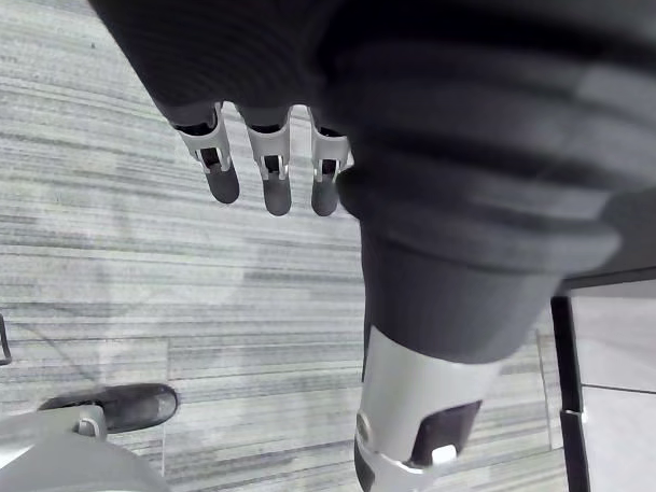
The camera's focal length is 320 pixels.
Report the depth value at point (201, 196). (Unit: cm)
Estimated at 64.5 centimeters.
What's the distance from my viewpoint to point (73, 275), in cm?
Its depth is about 54.1 centimeters.
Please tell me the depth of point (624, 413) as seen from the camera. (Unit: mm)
769 millimeters or so.
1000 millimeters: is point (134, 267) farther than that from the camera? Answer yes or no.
no
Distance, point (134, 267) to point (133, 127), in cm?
Around 26.4 centimeters, point to point.
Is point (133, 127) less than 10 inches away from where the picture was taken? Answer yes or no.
no
